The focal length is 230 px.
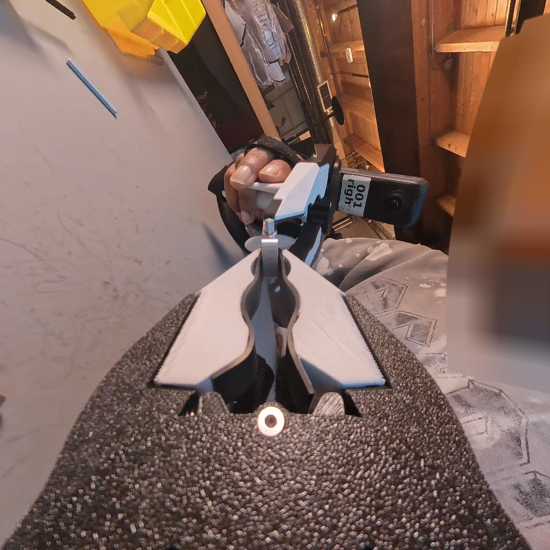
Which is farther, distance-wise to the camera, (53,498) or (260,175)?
(260,175)

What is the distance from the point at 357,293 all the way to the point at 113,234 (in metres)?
0.313

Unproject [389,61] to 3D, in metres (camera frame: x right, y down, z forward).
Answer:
(1.607, -2.987, 3.232)

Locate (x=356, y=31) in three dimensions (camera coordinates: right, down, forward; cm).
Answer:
(149.5, -447.4, 424.8)

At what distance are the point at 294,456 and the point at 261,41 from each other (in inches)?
29.42

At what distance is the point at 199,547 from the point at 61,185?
17.0 centimetres

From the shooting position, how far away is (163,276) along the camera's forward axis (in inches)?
6.85

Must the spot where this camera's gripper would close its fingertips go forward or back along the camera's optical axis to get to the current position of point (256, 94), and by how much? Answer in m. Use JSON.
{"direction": "forward", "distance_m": 0.384}

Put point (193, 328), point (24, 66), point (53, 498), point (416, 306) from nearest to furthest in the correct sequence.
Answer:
point (53, 498), point (193, 328), point (24, 66), point (416, 306)

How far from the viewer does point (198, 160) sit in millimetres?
361

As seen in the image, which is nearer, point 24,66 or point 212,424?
point 212,424

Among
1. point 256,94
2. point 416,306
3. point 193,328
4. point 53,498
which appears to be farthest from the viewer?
point 256,94

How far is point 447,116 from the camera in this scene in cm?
349.5

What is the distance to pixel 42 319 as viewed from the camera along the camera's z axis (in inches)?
3.76

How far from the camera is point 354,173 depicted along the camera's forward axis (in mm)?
236

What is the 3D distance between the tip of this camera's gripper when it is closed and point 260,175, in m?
0.066

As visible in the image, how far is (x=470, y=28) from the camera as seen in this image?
2734mm

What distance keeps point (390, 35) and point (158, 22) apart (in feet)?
14.089

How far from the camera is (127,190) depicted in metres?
0.179

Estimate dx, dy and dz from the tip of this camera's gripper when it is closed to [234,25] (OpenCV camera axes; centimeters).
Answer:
(-9.1, -54.8, 36.7)

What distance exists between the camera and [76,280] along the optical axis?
0.377 feet

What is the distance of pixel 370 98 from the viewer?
15.249 ft

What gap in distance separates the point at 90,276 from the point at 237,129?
63.0 centimetres

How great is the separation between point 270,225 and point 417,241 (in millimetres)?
5718

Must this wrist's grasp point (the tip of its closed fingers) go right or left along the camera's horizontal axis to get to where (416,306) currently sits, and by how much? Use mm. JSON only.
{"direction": "right", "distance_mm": 182}

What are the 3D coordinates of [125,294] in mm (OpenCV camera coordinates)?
(-89, 11, 137)

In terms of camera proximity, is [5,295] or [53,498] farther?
[5,295]
